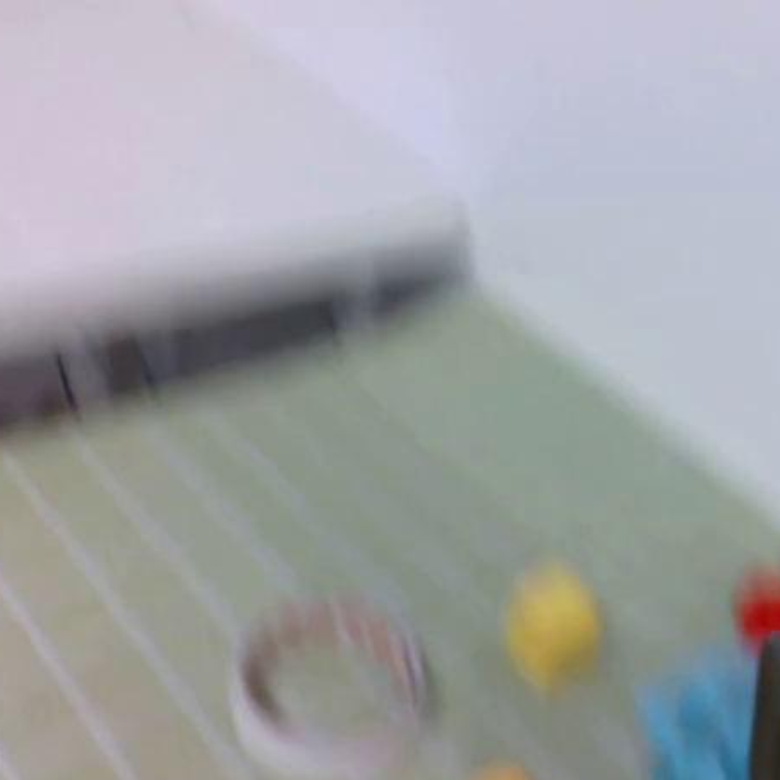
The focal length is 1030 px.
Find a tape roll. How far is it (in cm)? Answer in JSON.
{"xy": [309, 755], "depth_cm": 46.7}
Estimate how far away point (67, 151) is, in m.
0.750
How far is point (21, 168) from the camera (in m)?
0.715
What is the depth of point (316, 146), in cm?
83.7
